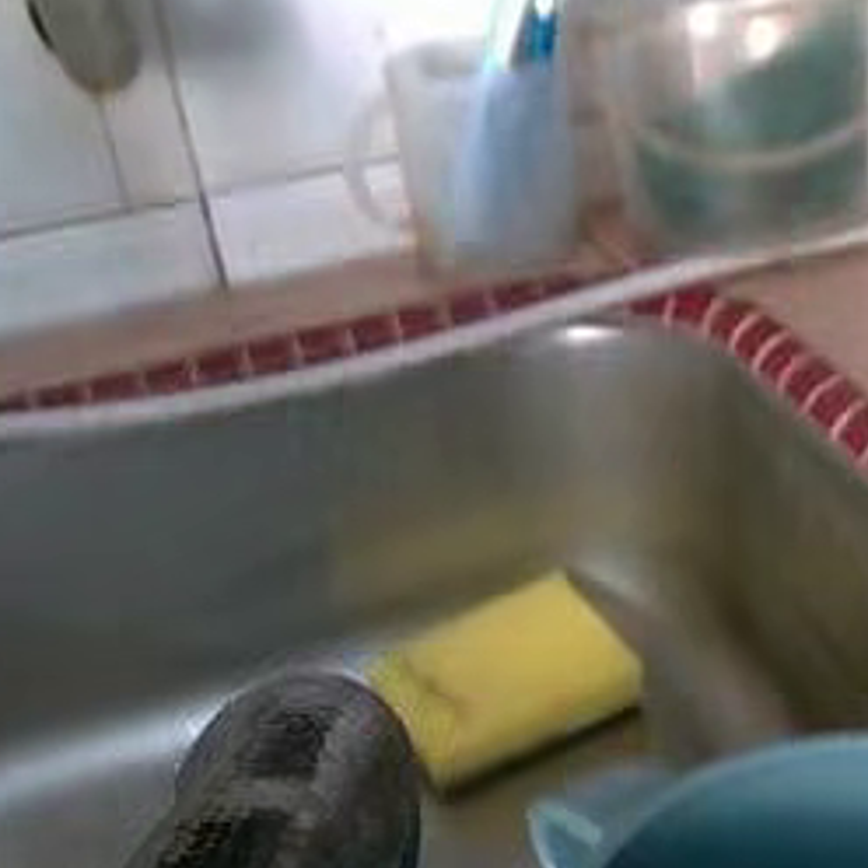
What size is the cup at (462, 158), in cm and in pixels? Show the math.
Physical size: about 8.0 cm
Edge pixels: (462, 43), (462, 267)
Apparent size = 267 - 43 = 224 px
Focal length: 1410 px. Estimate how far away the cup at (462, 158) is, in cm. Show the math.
Depth = focal length * physical size / apparent size = 1410 * 8.0 / 224 = 50.4 cm
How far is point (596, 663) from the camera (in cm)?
56.1
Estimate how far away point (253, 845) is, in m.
0.08
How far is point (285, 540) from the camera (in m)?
0.55
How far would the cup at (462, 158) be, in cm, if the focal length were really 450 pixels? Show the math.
Depth = focal length * physical size / apparent size = 450 * 8.0 / 224 = 16.1 cm
